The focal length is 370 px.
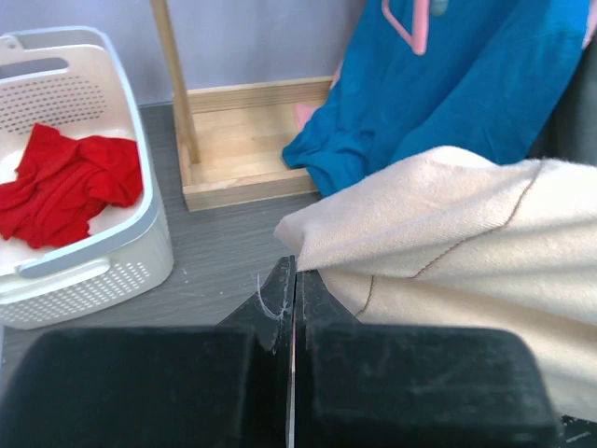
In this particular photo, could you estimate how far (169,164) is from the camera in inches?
25.98

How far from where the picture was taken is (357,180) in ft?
1.948

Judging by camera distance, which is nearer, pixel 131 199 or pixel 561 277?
pixel 561 277

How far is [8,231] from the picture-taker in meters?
0.524

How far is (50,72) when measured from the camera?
0.560m

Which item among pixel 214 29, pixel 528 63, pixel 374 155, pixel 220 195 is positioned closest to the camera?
pixel 528 63

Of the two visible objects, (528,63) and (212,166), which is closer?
(528,63)

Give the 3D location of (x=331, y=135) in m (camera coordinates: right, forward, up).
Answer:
(0.059, 0.662, 0.162)

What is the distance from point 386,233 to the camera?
0.119 metres

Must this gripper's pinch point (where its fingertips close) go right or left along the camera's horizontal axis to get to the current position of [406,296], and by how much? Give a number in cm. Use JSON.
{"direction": "right", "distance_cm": 4.0}

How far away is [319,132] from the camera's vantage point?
0.664 metres

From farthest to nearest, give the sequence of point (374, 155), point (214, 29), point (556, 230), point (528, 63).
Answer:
point (214, 29) > point (374, 155) > point (528, 63) > point (556, 230)

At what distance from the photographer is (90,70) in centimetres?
57.8

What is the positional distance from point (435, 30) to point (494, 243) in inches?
15.20

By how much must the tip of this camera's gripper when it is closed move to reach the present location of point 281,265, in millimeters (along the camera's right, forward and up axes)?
(-4, -13, 2)

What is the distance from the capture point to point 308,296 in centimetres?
10.3

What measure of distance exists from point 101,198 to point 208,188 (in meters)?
0.158

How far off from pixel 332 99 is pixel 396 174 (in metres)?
0.592

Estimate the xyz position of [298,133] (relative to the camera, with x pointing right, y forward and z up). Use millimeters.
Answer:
(-1, 715, 179)

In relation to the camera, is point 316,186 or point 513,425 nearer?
point 513,425

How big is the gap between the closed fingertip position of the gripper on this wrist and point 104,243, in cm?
29.6

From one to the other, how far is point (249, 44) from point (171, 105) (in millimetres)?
198

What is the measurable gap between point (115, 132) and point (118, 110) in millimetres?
47

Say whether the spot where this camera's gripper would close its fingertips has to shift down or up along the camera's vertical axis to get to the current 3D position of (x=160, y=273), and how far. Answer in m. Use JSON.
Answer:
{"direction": "down", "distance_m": 0.051}

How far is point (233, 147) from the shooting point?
686mm

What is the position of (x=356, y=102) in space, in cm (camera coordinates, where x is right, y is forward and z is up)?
(10.0, 62.8, 21.2)

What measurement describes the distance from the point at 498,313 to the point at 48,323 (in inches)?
22.01
